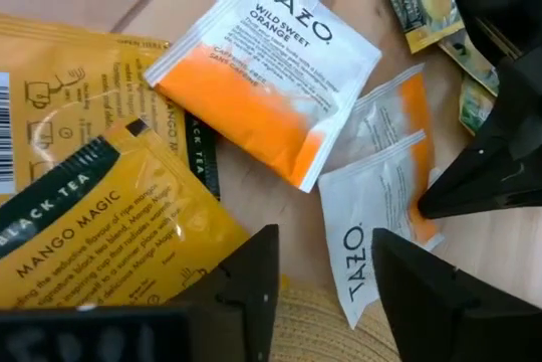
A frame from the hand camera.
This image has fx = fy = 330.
With respect to the gripper tips, the lateral displacement of the yellow sachet located at (111, 234) is 6.1 centimetres left.
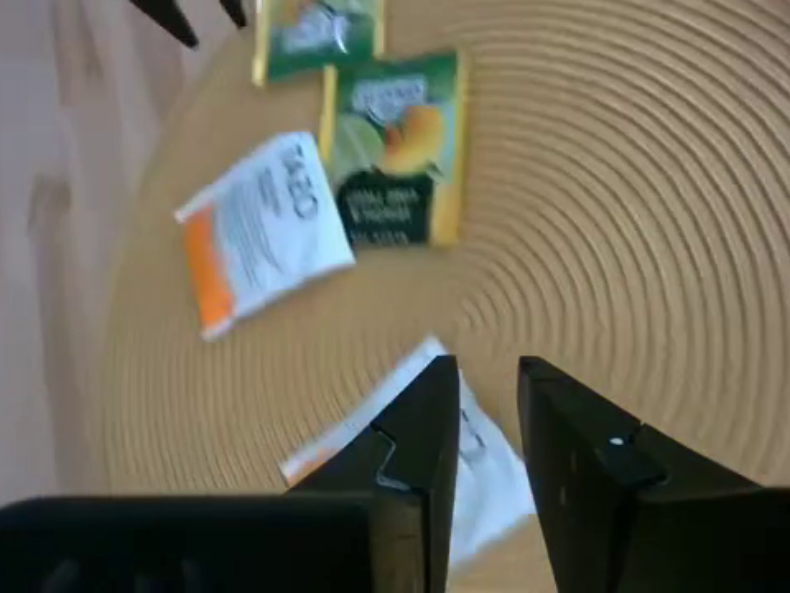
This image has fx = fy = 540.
With respect to the gripper tips, the lateral displacement of the yellow-orange mango tea sachet located at (392, 122) is 3.2 centimetres left.
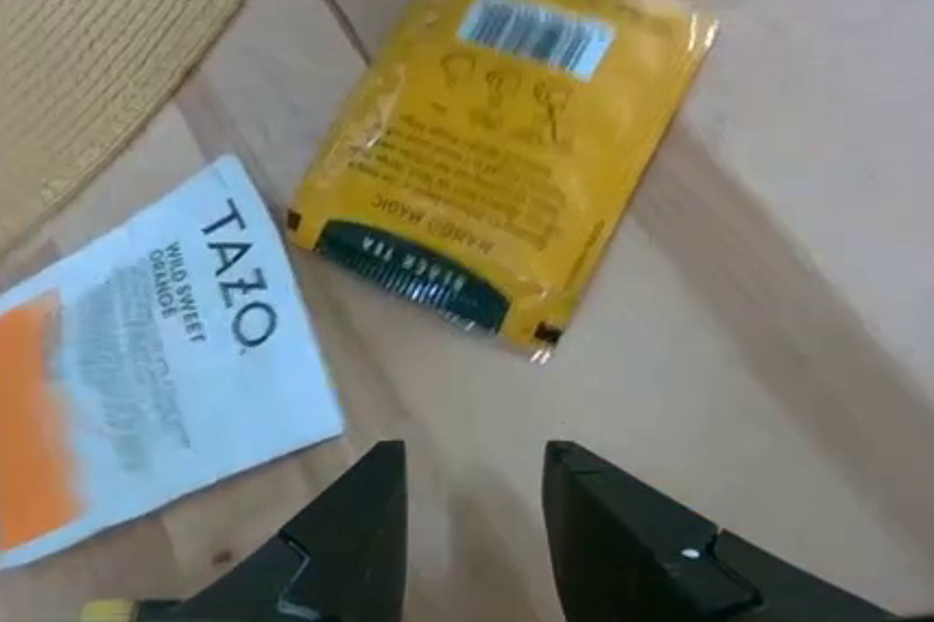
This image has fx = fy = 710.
With respect to the gripper tips, the lateral displacement of the glossy yellow sachet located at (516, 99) is 0.8 centimetres right.
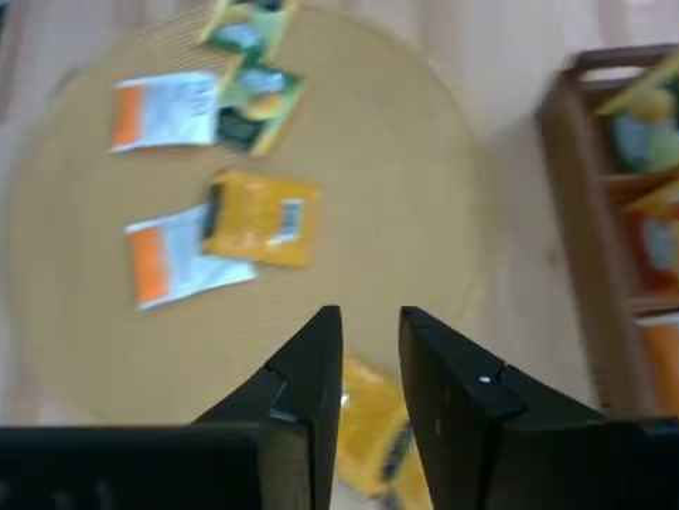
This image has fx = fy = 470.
With respect to the gripper tips, the lateral displacement of the yellow tea sachet located at (263, 207) is 6.3 centimetres left.
